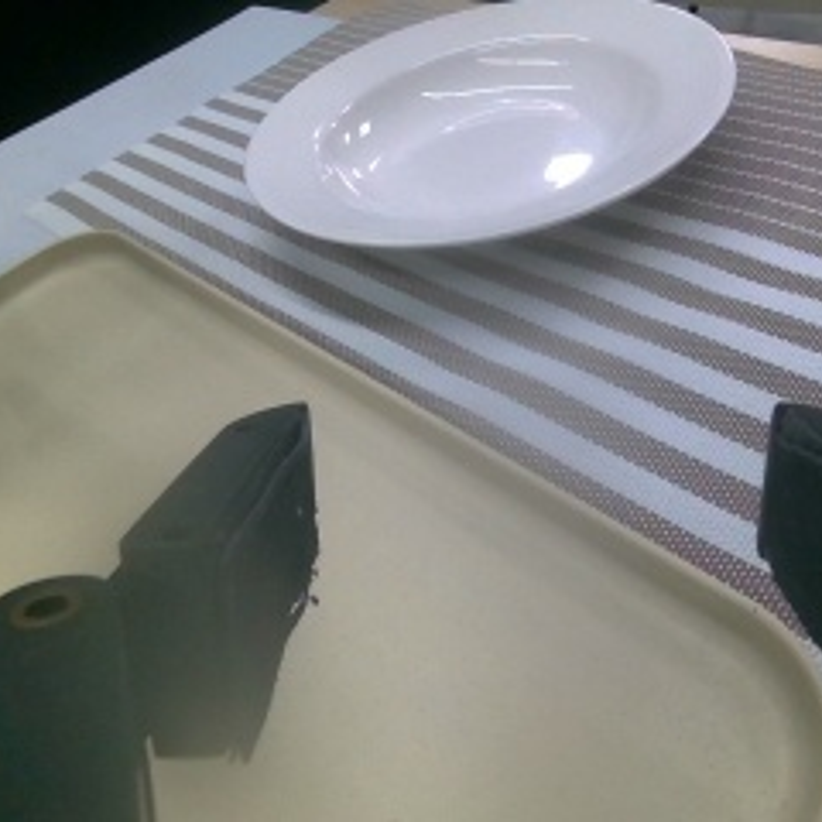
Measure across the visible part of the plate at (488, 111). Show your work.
True span ≈ 20.3 cm
Edge pixels: (246, 176), (734, 67)
Span in the image = √((734 − 246)² + (176 − 67)²) = 500 px
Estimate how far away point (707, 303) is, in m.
0.26
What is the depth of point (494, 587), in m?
0.20
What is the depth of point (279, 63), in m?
0.49
